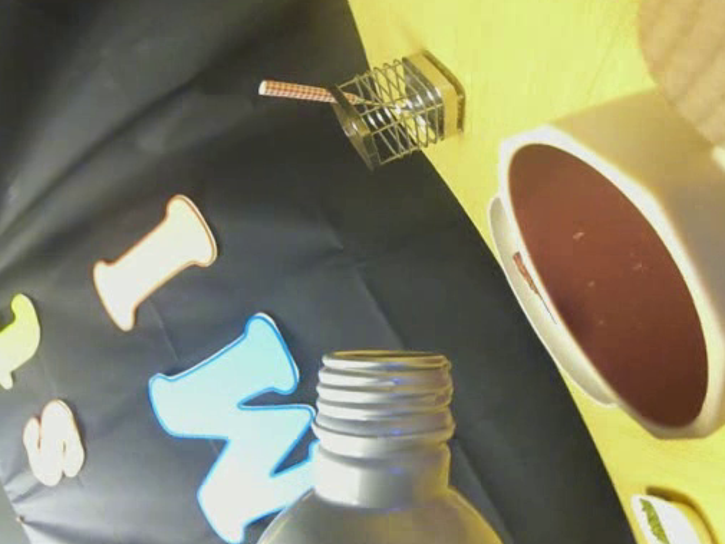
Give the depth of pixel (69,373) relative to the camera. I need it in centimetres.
78.7
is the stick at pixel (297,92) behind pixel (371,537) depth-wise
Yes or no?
Yes
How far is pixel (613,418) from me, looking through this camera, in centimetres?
33.8
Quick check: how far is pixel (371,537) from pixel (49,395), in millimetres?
993
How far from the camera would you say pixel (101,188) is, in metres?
0.825
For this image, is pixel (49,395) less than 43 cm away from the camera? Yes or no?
No
